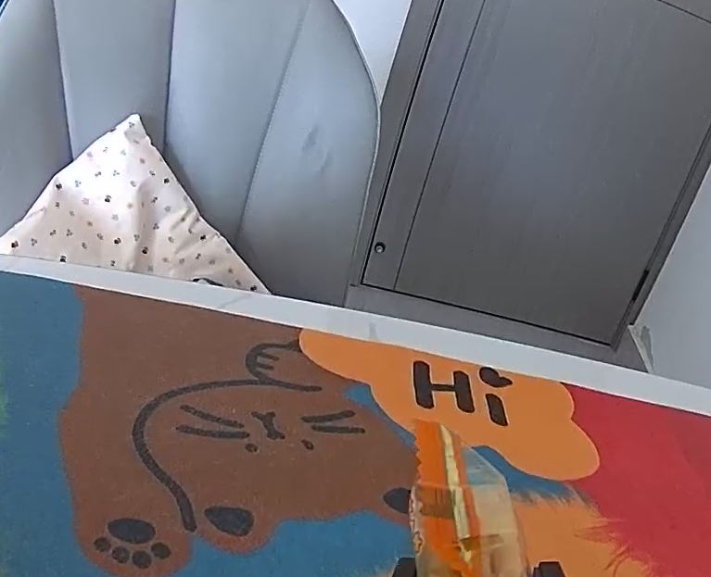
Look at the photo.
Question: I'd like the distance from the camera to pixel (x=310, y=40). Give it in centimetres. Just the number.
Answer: 71.9

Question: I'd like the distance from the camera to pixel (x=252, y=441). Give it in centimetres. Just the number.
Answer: 27.1

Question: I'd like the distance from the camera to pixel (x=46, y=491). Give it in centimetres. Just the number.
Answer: 22.6

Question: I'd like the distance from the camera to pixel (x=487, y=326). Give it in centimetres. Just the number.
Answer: 181.5

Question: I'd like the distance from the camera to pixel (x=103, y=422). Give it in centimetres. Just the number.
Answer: 26.3

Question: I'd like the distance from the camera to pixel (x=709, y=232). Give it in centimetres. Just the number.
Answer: 150.2

